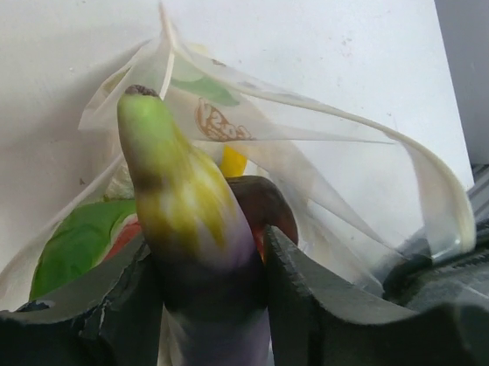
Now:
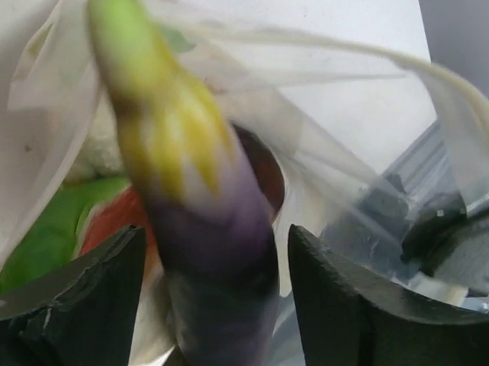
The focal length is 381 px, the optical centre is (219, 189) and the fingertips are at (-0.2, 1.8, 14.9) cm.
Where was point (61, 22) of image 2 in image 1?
[137, 68]
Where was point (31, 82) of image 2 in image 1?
[100, 112]
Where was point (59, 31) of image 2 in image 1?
[134, 74]
